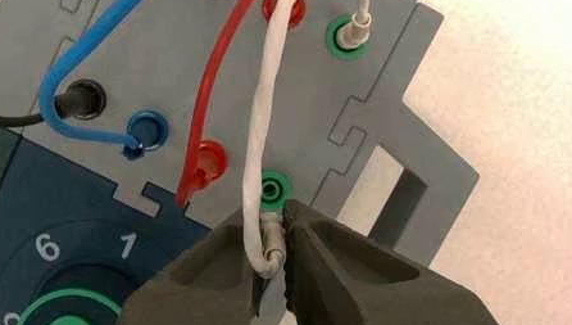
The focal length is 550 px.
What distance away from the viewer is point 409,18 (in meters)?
0.178

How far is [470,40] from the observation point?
267mm

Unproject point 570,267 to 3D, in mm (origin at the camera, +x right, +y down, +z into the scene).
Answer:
(143, 53, 292)

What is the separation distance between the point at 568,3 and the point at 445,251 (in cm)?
13.4

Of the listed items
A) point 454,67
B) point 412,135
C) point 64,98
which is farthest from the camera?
point 454,67

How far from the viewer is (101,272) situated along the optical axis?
0.185 m

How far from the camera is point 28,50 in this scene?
0.173 metres

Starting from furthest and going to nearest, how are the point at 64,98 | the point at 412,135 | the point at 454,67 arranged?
the point at 454,67, the point at 412,135, the point at 64,98

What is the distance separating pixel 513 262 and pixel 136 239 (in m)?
0.197

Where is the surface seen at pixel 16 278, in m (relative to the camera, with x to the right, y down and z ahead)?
(-0.096, 0.041, 0.188)

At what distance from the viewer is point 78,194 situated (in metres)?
0.184

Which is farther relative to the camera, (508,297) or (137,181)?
(508,297)

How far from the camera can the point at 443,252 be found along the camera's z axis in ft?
0.945

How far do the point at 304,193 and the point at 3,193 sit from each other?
104 millimetres

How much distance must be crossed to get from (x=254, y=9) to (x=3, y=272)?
0.417 feet

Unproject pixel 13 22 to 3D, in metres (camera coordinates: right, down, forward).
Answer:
(-0.090, -0.046, 0.171)

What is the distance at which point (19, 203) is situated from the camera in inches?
7.21

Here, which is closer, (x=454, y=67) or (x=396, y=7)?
(x=396, y=7)

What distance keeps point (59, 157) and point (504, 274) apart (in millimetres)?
226

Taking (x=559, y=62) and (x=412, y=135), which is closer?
(x=412, y=135)

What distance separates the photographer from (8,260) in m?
0.187

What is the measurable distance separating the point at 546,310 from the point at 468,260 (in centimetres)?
4.9

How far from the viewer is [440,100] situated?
272 millimetres
